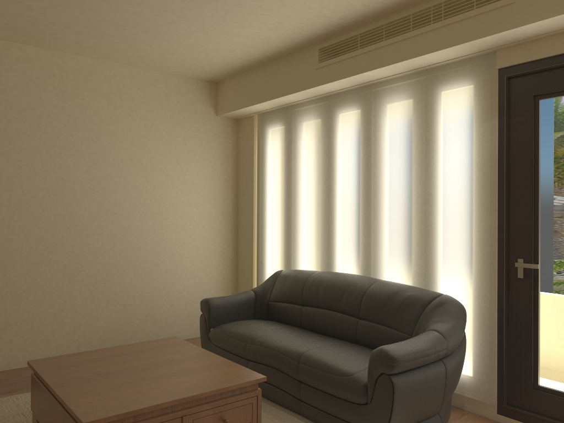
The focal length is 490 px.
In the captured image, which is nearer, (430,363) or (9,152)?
(430,363)

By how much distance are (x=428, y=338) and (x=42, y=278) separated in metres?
3.56

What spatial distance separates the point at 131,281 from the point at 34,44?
8.13 feet

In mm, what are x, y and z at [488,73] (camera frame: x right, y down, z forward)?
(1465, -978, 3461)

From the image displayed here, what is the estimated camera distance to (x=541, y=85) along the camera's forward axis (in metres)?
3.22

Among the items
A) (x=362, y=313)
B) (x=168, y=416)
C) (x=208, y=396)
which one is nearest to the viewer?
(x=168, y=416)

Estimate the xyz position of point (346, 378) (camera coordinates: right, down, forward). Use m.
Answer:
(0.41, 1.06, 3.11)

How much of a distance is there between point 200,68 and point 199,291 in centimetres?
251

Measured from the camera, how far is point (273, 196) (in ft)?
17.8

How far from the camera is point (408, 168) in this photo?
157 inches

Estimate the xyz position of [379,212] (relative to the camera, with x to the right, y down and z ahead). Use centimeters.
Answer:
(84, 1, 423)

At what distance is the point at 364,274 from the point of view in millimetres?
4355

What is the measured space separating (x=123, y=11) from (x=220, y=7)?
0.77 meters

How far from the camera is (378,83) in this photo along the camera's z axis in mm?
4250

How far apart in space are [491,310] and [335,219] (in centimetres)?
167

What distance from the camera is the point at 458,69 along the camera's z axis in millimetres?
3646

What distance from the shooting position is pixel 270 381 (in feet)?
12.2

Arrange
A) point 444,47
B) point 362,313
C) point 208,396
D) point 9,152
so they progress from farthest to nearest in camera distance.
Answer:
1. point 9,152
2. point 362,313
3. point 444,47
4. point 208,396

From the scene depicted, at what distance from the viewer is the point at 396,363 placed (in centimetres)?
284

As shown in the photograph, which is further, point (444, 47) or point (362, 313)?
point (362, 313)

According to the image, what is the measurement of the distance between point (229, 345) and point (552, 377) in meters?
2.40

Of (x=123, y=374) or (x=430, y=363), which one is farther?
(x=430, y=363)

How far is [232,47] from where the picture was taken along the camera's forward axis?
458 cm
